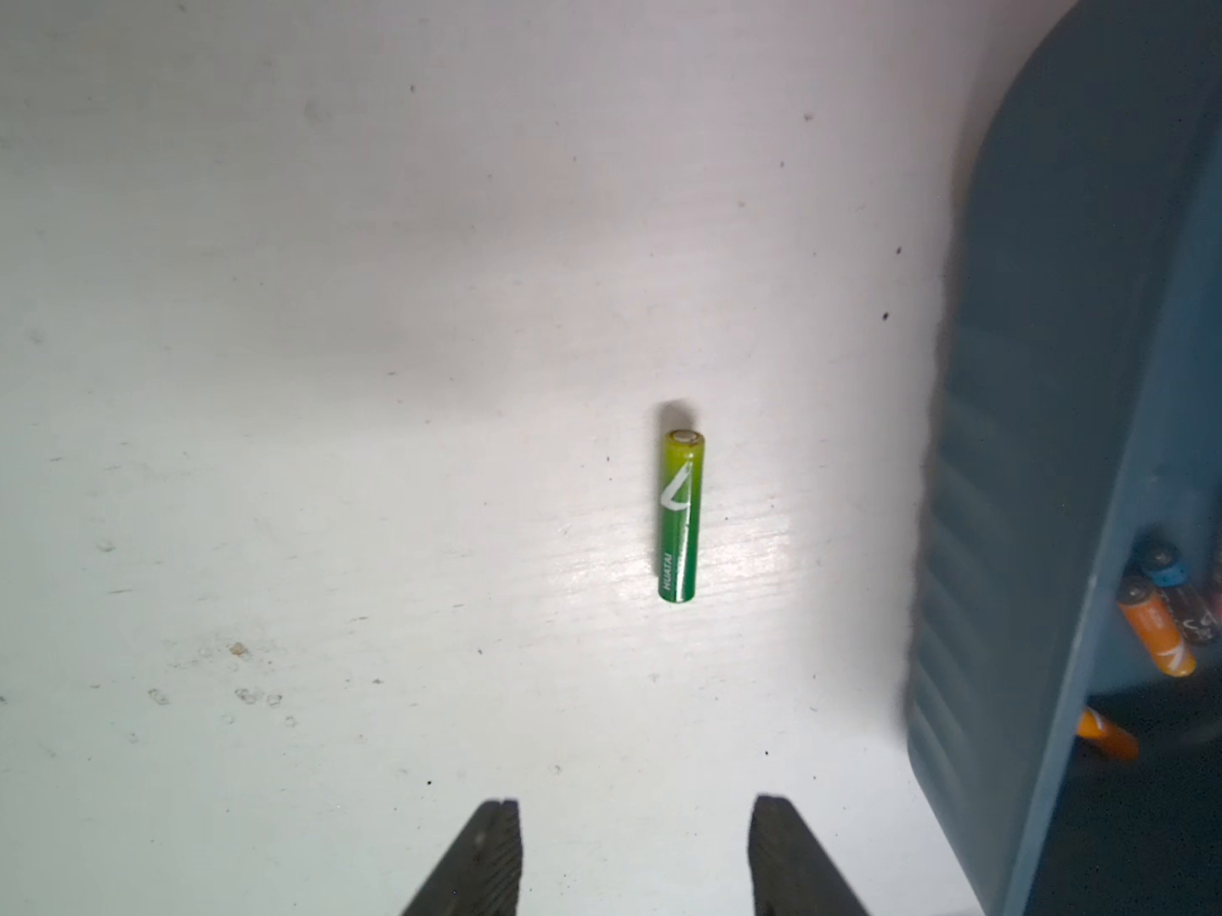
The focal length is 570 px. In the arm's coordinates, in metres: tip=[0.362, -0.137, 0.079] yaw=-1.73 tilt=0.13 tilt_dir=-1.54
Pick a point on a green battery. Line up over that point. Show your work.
Green battery: pixel (678, 517)
Where the gripper would land: (611, 585)
Offset right in the image ≈ 0.017 m
Offset up in the image ≈ 0.023 m
Image right, in the arm's axes = (cos(yaw), sin(yaw)) = (cos(-1.73), sin(-1.73)) = (-0.159, -0.987)
Image up, in the arm's axes = (-sin(yaw), cos(yaw)) = (0.987, -0.159)
Move = offset right × image right + offset up × image up = 0.017 × (-0.159, -0.987) + 0.023 × (0.987, -0.159) = (0.020, -0.020) m
New position = tip + move = (0.362, -0.137) + (0.020, -0.020) = (0.382, -0.157) m
Length of the move = √(0.020² + (-0.020)²) = 0.028 m
Lined up before the move (within 0.02 m)? 0.028 ≥ 0.02, so no
